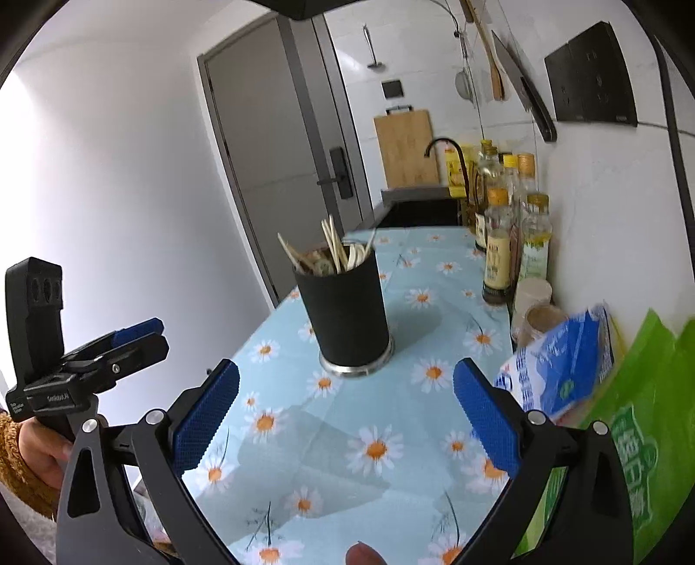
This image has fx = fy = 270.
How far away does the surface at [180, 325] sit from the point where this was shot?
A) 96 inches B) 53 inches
B
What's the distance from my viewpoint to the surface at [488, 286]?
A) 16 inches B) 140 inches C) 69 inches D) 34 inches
A
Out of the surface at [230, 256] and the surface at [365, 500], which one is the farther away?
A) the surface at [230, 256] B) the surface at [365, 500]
A
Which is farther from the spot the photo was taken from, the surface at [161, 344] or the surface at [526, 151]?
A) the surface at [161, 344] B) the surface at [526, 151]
B
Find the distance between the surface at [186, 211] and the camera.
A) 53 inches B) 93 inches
A
